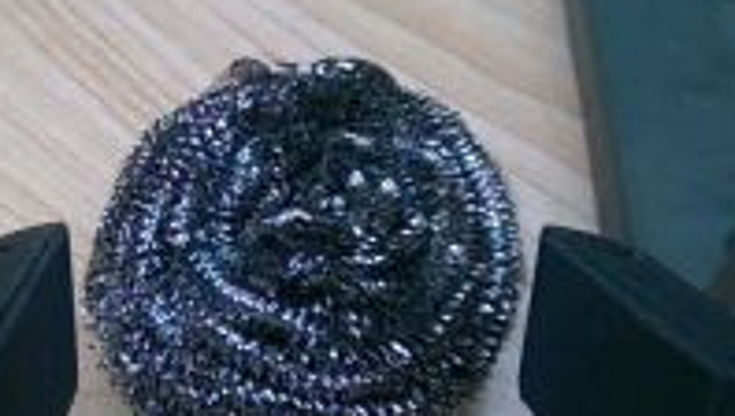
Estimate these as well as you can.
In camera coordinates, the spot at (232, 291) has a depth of 96 mm.
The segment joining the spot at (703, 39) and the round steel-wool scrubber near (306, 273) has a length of 112 mm.
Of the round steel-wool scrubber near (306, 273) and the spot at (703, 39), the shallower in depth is the round steel-wool scrubber near (306, 273).
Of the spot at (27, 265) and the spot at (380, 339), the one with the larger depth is the spot at (380, 339).
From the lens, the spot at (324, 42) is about 194 mm away.
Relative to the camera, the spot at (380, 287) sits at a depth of 99 mm.
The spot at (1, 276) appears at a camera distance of 80 mm.
